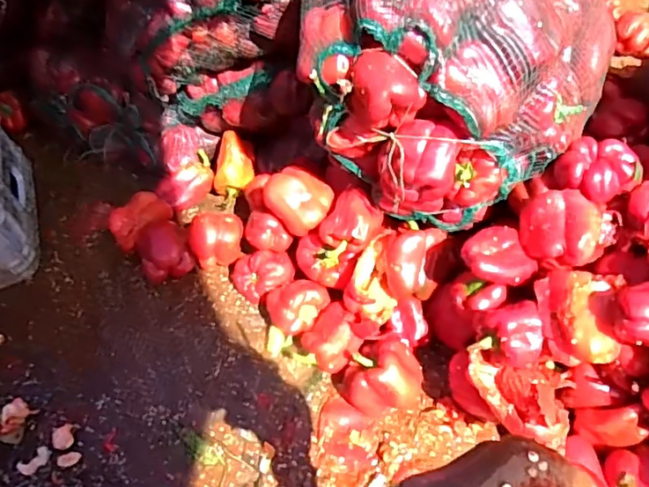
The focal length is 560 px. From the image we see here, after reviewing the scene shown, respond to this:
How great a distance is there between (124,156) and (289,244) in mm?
479

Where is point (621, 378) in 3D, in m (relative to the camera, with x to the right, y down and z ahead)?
(0.344, 0.156, 0.649)

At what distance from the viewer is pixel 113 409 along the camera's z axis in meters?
0.82

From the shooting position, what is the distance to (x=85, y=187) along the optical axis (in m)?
1.12

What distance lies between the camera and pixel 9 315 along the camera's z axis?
3.079 feet

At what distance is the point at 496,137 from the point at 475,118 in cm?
4.6

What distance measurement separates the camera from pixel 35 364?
0.88 metres

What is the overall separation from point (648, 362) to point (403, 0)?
484 millimetres

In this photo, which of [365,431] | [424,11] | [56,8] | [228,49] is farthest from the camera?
[56,8]

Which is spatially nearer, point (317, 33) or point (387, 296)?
point (317, 33)

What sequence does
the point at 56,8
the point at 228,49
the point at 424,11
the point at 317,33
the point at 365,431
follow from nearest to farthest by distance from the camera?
the point at 424,11, the point at 317,33, the point at 365,431, the point at 228,49, the point at 56,8

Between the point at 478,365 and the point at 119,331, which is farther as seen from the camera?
the point at 119,331

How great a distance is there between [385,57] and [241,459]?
1.779ft

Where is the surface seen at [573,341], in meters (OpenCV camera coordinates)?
(0.273, 0.107, 0.613)

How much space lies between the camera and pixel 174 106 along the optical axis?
1064 mm

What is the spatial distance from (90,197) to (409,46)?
30.38 inches

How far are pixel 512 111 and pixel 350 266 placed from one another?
305mm

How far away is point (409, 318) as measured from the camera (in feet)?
2.63

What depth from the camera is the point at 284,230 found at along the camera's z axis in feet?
2.88

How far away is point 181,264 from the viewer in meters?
0.94

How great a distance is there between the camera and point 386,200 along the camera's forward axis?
77.1cm

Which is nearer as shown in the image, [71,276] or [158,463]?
[158,463]

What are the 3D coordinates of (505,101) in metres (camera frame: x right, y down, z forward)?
(0.207, -0.162, 0.641)
